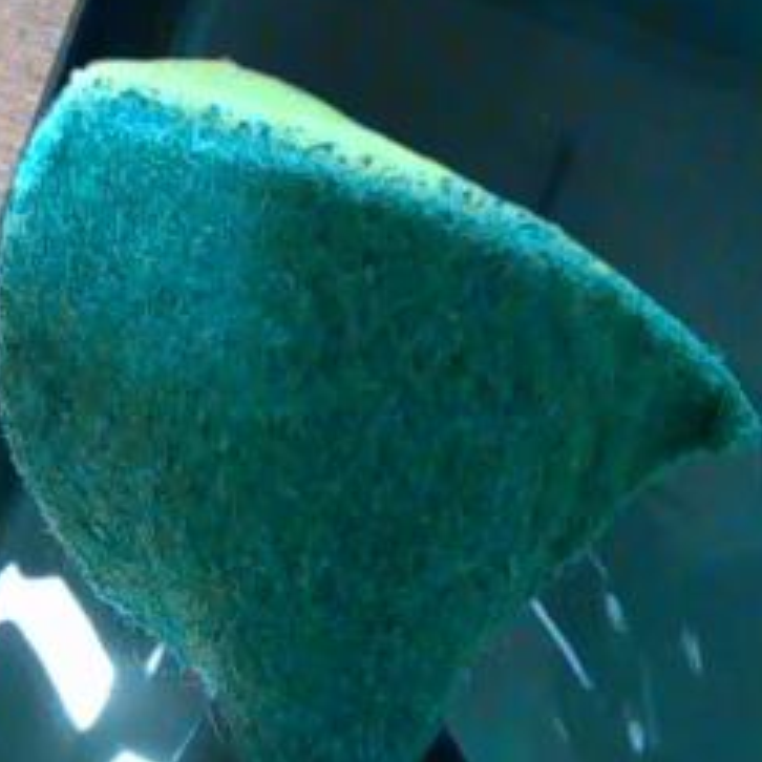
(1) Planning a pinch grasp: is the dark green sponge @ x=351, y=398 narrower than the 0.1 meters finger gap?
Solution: Yes.
